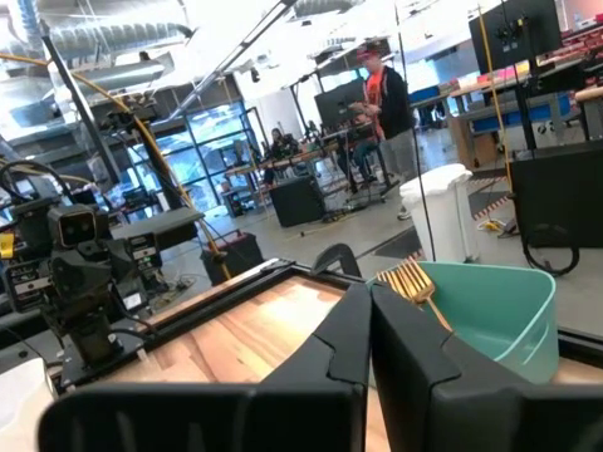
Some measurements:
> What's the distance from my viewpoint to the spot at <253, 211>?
about 5678 mm
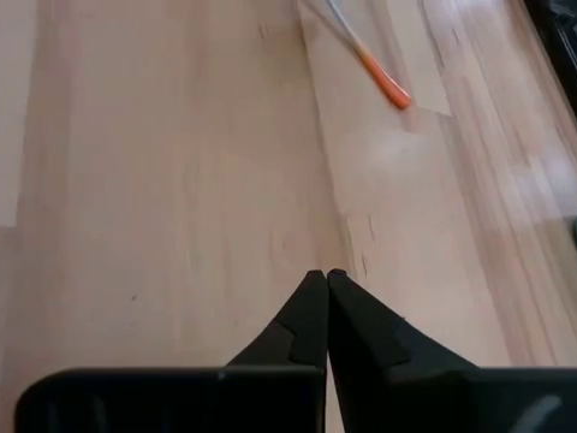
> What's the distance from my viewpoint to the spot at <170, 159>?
about 168 mm
